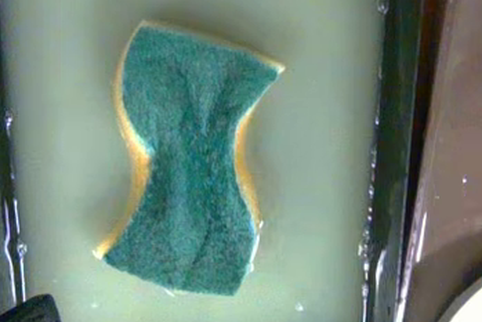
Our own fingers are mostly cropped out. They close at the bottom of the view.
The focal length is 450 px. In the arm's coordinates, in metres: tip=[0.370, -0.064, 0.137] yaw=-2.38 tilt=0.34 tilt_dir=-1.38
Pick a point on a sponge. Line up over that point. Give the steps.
Sponge: at (181, 172)
Where the gripper would land: (235, 187)
Error right in the image ≈ -0.025 m
Error up in the image ≈ 0.009 m
Image right, in the arm's axes = (cos(yaw), sin(yaw)) = (cos(-2.38), sin(-2.38)) = (-0.724, -0.690)
Image up, in the arm's axes = (-sin(yaw), cos(yaw)) = (0.690, -0.724)
Move = error right × image right + error up × image up = -0.025 × (-0.724, -0.690) + 0.009 × (0.690, -0.724) = (0.024, 0.011) m
Target = tip + move = (0.370, -0.064) + (0.024, 0.011) = (0.394, -0.053) m
Distance to move = √(0.024² + 0.011²) = 0.026 m
Lined up before the move (within 0.02 m)? 0.026 ≥ 0.02, so no
